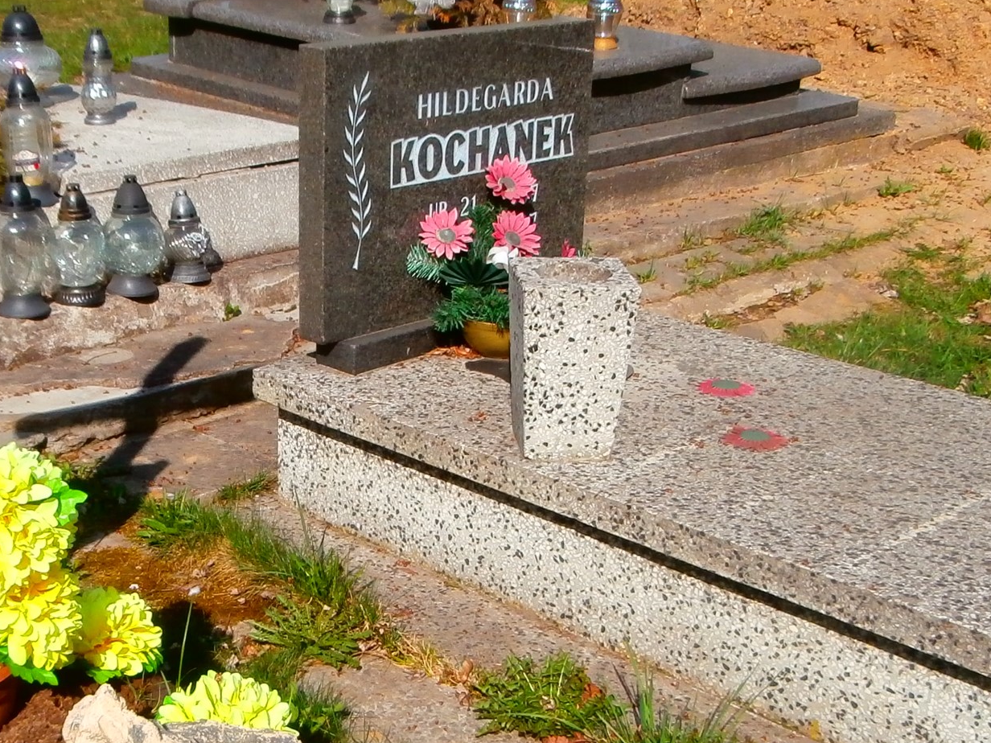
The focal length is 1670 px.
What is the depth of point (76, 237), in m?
3.85
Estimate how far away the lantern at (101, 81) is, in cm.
460.6
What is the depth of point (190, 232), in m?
4.05
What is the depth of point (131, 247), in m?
3.90
